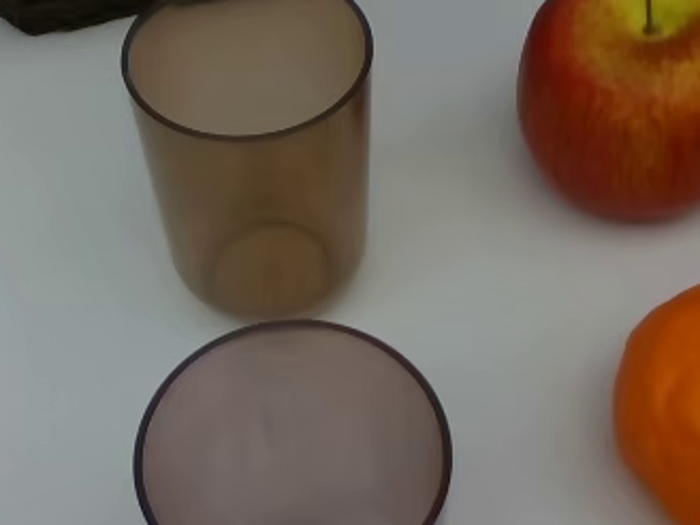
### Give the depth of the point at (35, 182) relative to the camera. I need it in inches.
Roughly 18.4 inches from the viewpoint.

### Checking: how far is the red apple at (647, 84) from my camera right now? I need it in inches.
The depth is 16.2 inches.

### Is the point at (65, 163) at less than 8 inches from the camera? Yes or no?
No

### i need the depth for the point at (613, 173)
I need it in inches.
I'd estimate 16.9 inches.

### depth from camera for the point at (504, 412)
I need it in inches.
Its depth is about 16.5 inches.

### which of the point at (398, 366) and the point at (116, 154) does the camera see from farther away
The farther one is the point at (116, 154).

